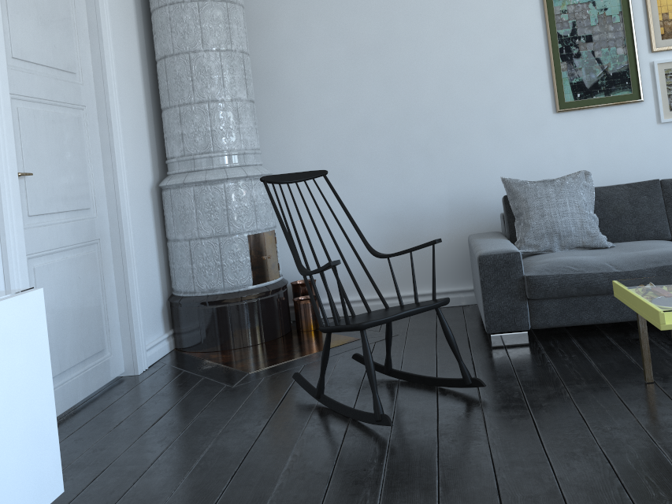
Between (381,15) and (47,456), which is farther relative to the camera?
(381,15)

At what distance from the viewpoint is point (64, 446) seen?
2977mm

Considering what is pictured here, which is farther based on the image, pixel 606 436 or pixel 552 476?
pixel 606 436

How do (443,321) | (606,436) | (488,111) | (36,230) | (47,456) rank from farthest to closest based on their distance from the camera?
(488,111) > (36,230) > (443,321) > (606,436) > (47,456)

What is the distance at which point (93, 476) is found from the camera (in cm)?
263

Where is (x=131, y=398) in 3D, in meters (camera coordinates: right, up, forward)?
(-1.00, -0.70, 3.54)

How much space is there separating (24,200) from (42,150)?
284mm

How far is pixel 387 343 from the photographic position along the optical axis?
3256 mm

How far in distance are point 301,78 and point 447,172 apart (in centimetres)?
119

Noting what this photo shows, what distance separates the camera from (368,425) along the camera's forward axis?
9.08 ft

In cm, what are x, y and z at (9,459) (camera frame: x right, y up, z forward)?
(-86, -54, 196)

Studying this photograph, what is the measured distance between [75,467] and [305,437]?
86 cm

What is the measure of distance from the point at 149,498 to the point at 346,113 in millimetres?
2964

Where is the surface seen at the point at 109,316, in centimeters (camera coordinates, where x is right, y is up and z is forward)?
(-121, -34, 384)

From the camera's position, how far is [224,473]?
8.20 ft

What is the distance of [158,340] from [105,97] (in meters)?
1.47

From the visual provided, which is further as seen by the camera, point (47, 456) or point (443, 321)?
point (443, 321)

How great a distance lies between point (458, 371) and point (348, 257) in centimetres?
167

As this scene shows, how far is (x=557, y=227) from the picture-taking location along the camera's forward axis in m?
3.89

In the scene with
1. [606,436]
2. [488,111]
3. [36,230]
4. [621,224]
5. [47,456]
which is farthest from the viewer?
[488,111]

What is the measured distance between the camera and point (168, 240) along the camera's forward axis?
4449 millimetres

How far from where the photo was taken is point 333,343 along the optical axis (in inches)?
162

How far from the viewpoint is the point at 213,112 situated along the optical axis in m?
4.21
